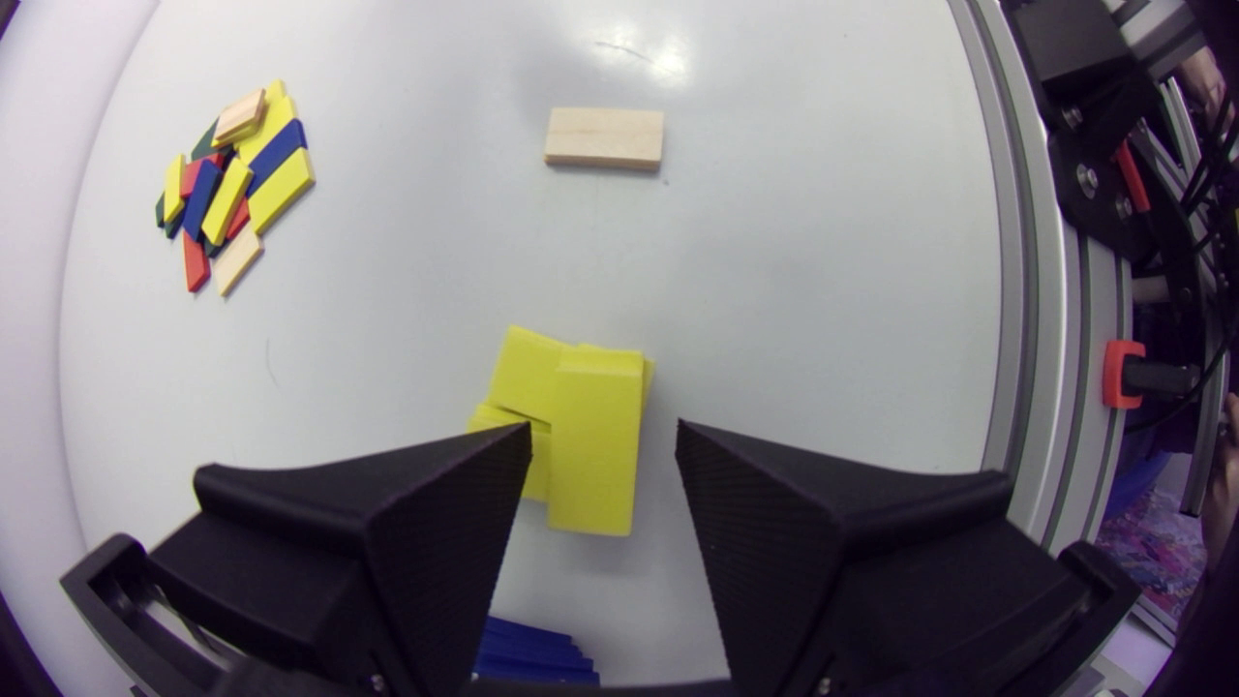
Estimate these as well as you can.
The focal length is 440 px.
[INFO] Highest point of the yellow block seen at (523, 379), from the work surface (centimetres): 2
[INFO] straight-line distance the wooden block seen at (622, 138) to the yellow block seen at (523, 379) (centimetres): 8
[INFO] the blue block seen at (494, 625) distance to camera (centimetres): 13
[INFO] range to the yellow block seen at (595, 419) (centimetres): 13
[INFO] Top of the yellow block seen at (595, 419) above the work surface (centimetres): 2
